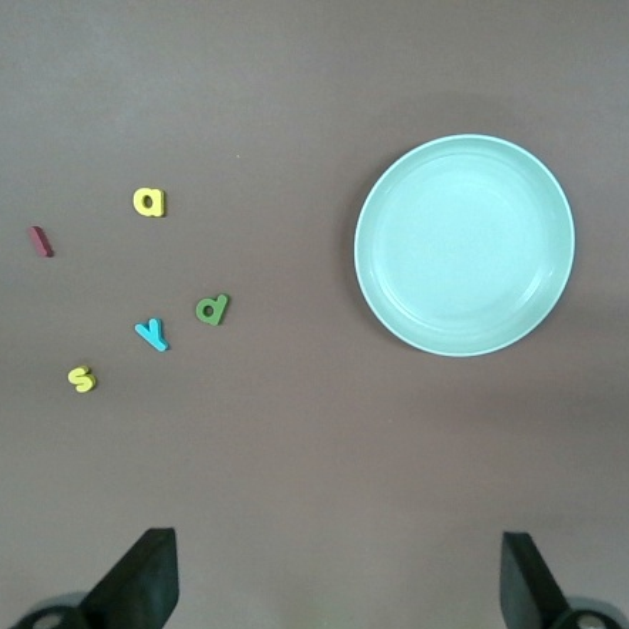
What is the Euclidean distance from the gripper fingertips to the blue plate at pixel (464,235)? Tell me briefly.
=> 39.3 cm away.
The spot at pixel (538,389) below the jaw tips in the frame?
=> No.
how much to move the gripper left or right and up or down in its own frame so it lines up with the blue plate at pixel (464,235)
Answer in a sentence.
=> Move 9.2 cm to the right and 11.9 cm up.
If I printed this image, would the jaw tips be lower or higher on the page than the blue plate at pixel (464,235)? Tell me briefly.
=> In the image, the jaw tips appear lower than the blue plate at pixel (464,235).
